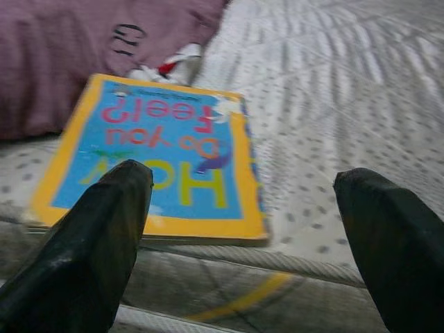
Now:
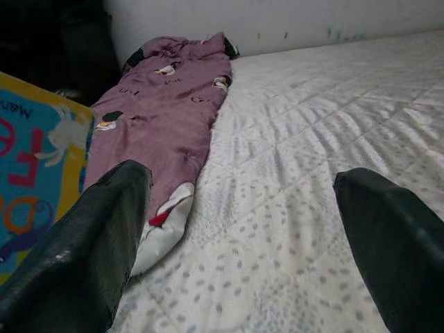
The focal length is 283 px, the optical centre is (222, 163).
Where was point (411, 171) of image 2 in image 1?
[401, 87]
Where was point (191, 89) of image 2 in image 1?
out of view
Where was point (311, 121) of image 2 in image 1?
[326, 26]
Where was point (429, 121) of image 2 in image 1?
[436, 53]
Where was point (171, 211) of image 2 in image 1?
[178, 64]
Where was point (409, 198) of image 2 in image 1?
on the gripper
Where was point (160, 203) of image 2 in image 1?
[168, 54]
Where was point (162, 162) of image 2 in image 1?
[173, 20]
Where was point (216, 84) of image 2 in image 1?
out of view
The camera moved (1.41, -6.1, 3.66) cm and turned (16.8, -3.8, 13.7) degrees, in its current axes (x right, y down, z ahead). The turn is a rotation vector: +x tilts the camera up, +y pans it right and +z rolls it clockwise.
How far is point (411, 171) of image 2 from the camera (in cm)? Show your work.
Match in image 1: (401, 87)
Lens distortion: small
With the camera's turn undone = (401, 87) rotated by (-16.8, 3.8, -13.7) degrees = (404, 128)
Disparity in y = 128 - 171 = -43 px
Pixels from centre = 128 - 163 = -35 px
Depth = (focal length × move down - pixels from centre × move ahead) / disparity = (283 × (-6.1) - (-35) × 3.66) / (-43) = (-1726.3 - (-128.1)) / (-43) = -1598.2 / (-43) = 37.2 cm
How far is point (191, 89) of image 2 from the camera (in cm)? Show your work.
Match in image 1: out of view, so can't triangulate
Depth by eye ≈ 77.6 cm
